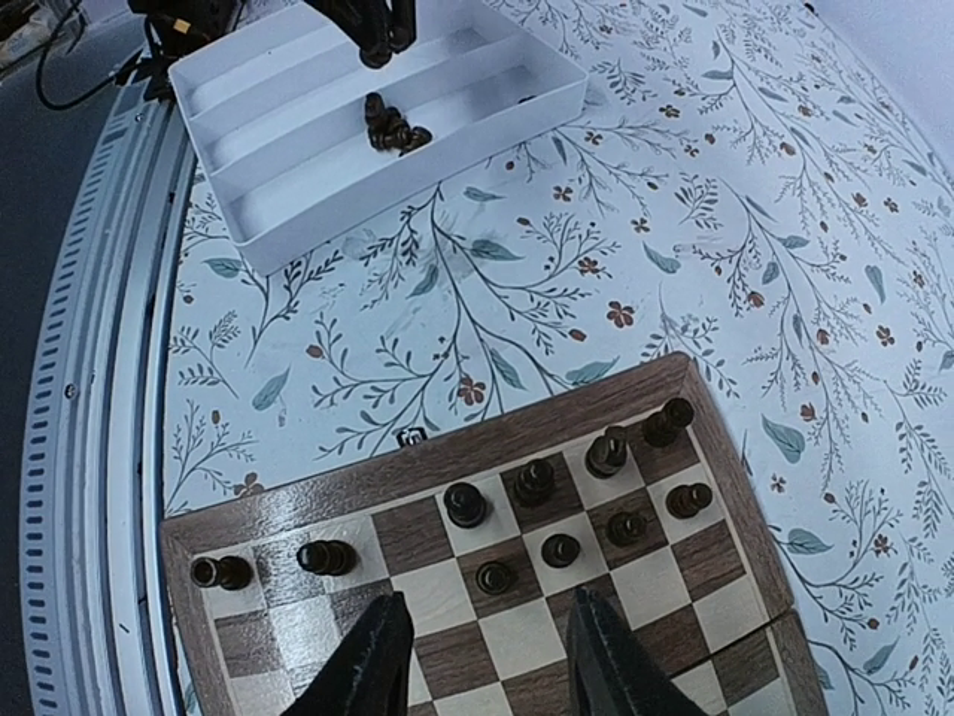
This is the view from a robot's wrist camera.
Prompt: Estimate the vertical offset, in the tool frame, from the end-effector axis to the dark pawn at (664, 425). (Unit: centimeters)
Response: down 3 centimeters

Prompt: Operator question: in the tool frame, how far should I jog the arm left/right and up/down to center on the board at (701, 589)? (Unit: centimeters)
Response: right 10 centimeters; down 9 centimeters

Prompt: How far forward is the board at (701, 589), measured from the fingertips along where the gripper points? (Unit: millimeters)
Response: approx. 72 millimeters

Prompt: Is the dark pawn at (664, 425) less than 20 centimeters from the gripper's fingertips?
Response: yes

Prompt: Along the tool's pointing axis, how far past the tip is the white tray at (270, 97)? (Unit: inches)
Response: approx. 13 inches

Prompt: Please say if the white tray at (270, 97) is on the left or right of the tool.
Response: left

